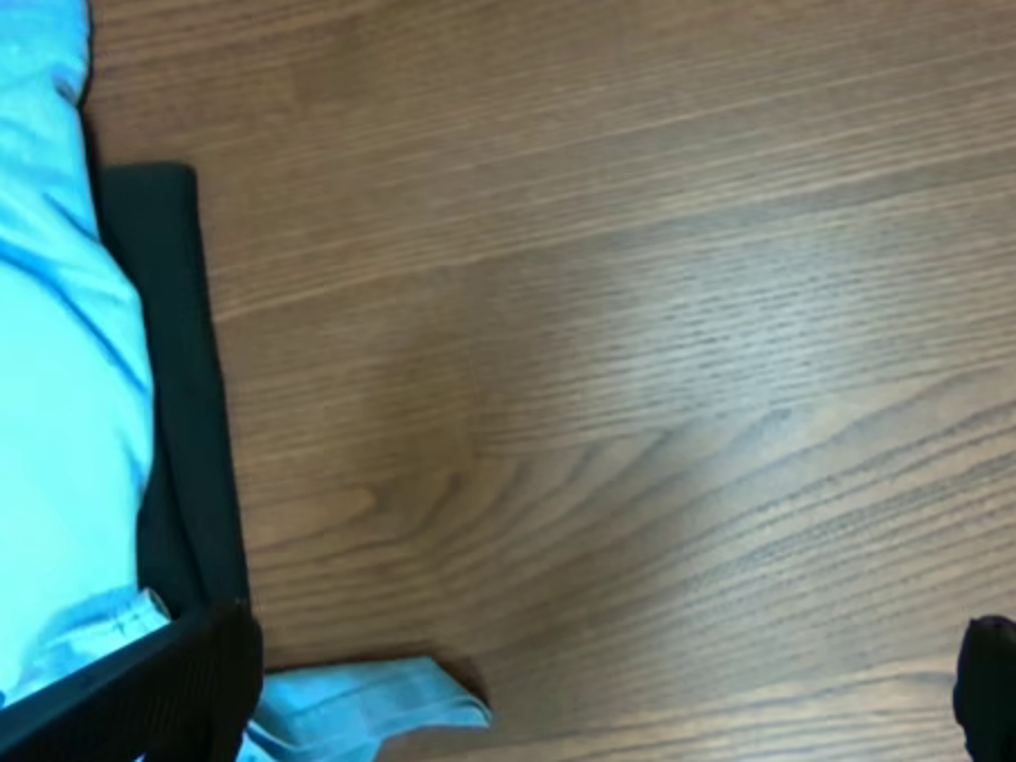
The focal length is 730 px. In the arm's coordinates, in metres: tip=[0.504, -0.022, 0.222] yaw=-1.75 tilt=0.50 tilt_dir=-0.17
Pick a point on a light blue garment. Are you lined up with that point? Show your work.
Light blue garment: pixel (19, 345)
Going straight down, the gripper lands at: (612, 481)
Offset right in the image: about -0.250 m
Offset up in the image: about 0.055 m
Image right, in the arm's axes = (cos(yaw), sin(yaw)) = (cos(-1.75), sin(-1.75)) = (-0.178, -0.984)
Image up, in the arm's axes = (-sin(yaw), cos(yaw)) = (0.984, -0.178)
Move = offset right * image right + offset up * image up = -0.250 * (-0.178, -0.984) + 0.055 * (0.984, -0.178) = (0.099, 0.236) m
Target = tip + move = (0.504, -0.022) + (0.099, 0.236) = (0.603, 0.214) m
Distance to move = sqrt(0.099^2 + 0.236^2) = 0.256 m
Lined up (within 0.02 m)? 0.256 >= 0.02, so no
